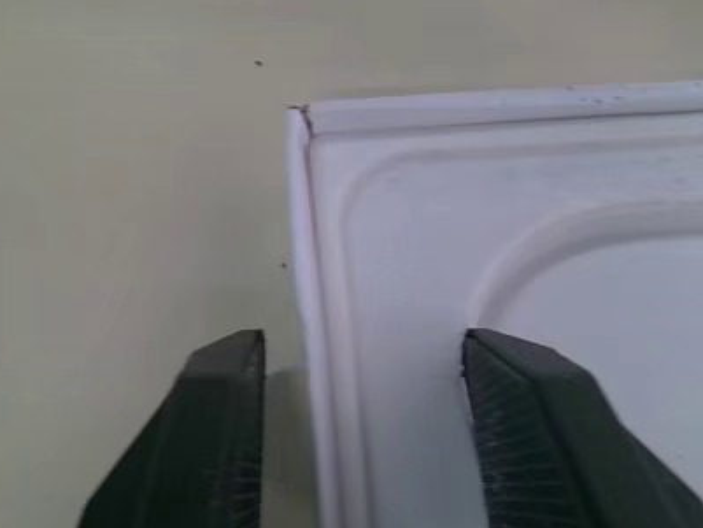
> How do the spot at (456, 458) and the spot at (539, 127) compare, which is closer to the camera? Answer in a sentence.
Of the two, the spot at (456, 458) and the spot at (539, 127), the one nearest the camera is the spot at (456, 458).
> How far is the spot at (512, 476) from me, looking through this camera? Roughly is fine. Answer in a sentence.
The distance between the camera and the spot at (512, 476) comes out to 0.08 meters.
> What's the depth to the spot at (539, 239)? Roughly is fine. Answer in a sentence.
In this image, the depth of the spot at (539, 239) is roughly 0.11 meters.
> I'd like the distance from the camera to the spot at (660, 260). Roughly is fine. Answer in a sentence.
Measured from the camera, the spot at (660, 260) is 0.12 meters away.
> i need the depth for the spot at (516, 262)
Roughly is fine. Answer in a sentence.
The camera is separated from the spot at (516, 262) by 0.11 meters.
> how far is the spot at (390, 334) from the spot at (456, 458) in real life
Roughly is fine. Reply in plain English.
Straight-line distance, the spot at (456, 458) to the spot at (390, 334): 0.02 meters.
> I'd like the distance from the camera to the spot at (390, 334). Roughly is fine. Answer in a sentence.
The spot at (390, 334) sits 0.10 meters from the camera.
